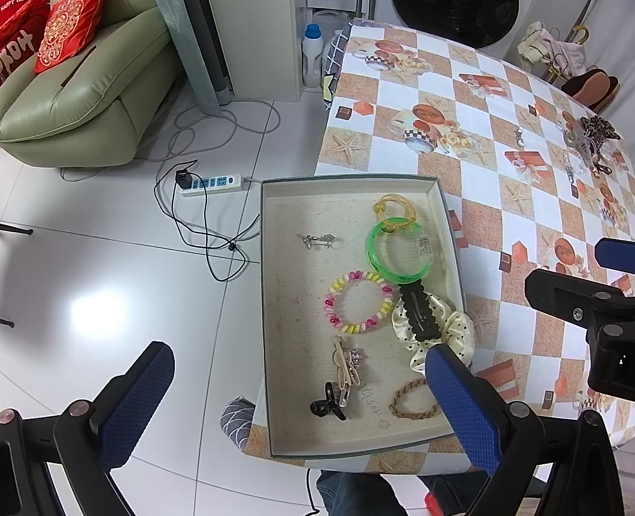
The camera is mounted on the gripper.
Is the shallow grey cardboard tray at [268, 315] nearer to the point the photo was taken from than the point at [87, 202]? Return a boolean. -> True
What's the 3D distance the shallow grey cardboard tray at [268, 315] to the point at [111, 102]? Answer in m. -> 0.757 meters.
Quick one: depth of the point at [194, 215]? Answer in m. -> 0.954 meters.
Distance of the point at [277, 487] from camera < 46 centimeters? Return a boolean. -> False
